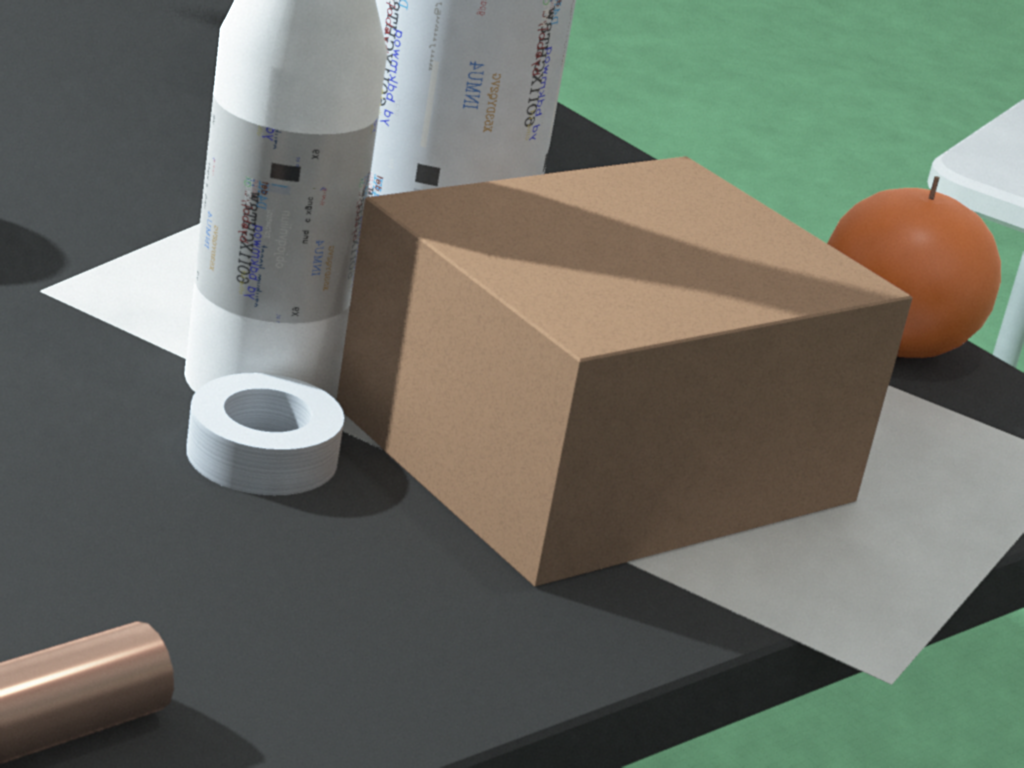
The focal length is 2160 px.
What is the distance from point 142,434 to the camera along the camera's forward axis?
78.3 cm

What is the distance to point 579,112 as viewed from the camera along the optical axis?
319.5 cm

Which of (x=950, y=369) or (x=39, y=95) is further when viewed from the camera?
(x=39, y=95)

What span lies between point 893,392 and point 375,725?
344 mm

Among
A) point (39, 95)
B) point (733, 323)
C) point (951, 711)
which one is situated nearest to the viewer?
point (733, 323)

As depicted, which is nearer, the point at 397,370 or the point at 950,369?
the point at 397,370

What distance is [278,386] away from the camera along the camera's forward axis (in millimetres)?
792

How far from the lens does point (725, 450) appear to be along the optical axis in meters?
0.761

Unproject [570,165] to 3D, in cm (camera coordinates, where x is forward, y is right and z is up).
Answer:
(108.3, 2.9, 11.0)

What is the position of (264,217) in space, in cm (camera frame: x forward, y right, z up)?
(77.1, -8.8, 6.0)

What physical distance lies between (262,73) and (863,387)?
24.6cm

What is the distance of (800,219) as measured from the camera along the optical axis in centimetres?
296.5

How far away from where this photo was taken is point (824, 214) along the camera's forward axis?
2.996 m

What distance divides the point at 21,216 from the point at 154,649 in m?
0.351

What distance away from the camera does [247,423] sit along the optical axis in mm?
794

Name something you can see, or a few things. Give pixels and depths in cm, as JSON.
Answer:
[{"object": "box", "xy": [614, 360], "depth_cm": 70.4}]

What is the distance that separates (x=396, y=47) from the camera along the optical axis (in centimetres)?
87.1

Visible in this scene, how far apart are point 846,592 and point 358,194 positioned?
8.91 inches
